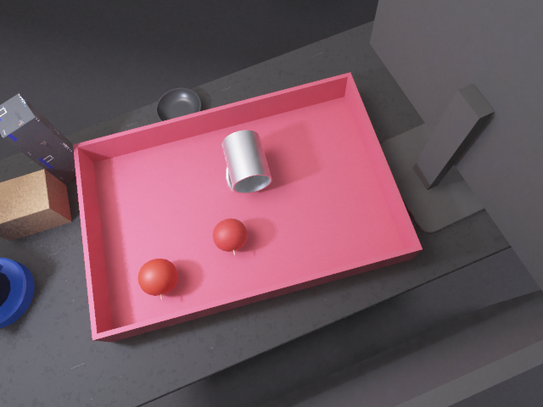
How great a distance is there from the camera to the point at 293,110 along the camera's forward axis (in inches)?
37.50

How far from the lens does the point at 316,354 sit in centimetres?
153.9

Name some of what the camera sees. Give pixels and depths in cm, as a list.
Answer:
- box (32,204): 82.0 cm
- mug (245,162): 80.4 cm
- bowl (177,103): 97.8 cm

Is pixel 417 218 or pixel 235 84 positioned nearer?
pixel 417 218

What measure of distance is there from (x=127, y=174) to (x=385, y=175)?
546mm

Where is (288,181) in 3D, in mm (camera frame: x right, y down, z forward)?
(37, -48, 892)

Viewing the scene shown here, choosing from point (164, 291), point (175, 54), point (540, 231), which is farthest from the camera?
point (175, 54)

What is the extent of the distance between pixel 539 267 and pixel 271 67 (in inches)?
27.03

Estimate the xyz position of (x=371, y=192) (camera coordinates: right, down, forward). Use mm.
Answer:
(206, -22, 870)

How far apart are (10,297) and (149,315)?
26.9cm

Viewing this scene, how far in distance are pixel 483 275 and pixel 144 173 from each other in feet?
4.33

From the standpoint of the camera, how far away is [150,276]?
764 mm

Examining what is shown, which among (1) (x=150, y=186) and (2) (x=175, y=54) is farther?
(2) (x=175, y=54)

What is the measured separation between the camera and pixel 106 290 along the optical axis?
0.82m

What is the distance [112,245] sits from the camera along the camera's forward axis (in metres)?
0.87

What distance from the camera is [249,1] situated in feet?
7.09

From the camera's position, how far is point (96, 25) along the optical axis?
2170 mm

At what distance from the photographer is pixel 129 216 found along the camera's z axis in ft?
2.91
